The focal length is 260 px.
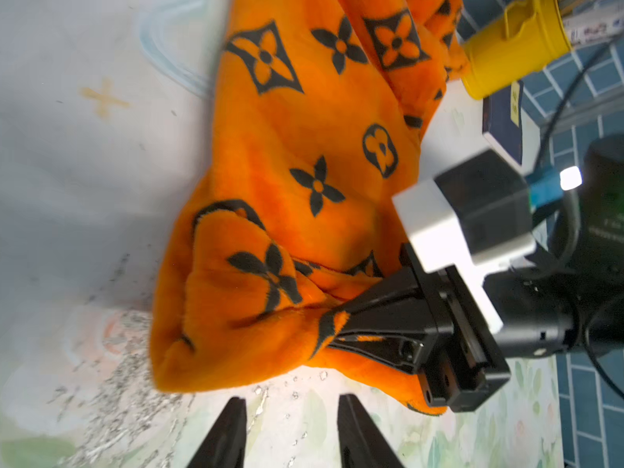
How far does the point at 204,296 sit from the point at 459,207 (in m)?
0.126

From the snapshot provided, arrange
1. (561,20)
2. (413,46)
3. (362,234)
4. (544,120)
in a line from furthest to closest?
(544,120) → (561,20) → (413,46) → (362,234)

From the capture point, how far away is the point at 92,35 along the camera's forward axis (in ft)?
0.503

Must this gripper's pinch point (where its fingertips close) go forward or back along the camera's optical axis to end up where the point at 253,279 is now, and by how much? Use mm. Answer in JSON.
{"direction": "forward", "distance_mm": 49}

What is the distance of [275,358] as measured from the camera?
0.130 meters

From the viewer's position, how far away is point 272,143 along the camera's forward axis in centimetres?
19.3

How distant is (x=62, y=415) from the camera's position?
125 mm

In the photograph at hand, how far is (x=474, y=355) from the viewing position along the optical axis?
14.3 cm

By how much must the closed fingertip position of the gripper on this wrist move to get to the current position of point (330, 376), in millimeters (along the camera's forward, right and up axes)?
(133, 21, -63)

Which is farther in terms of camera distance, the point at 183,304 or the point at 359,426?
the point at 183,304

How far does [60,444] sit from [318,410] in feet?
0.550

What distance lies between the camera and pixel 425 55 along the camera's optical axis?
27.7 centimetres

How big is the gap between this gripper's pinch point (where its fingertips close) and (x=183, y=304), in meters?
0.080

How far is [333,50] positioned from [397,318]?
0.220 metres

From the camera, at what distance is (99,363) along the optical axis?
0.136 meters

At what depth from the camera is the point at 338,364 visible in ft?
0.609

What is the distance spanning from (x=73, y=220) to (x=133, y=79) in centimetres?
9.1

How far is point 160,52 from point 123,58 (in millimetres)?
24

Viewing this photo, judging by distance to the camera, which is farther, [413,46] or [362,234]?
[413,46]

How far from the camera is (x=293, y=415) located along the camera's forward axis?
20.2 cm

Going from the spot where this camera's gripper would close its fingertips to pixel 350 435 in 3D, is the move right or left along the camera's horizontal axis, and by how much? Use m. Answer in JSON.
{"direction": "right", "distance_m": 0.017}

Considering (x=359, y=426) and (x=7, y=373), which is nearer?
(x=359, y=426)

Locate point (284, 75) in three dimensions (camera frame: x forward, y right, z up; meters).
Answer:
(0.207, -0.022, 0.114)

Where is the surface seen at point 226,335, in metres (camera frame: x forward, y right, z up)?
(0.125, -0.042, -0.047)

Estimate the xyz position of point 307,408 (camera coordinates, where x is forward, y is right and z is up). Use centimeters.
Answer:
(21.0, -0.4, -13.4)

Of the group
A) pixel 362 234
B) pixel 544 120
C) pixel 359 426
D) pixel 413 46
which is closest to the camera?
pixel 359 426

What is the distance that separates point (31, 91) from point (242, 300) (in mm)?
155
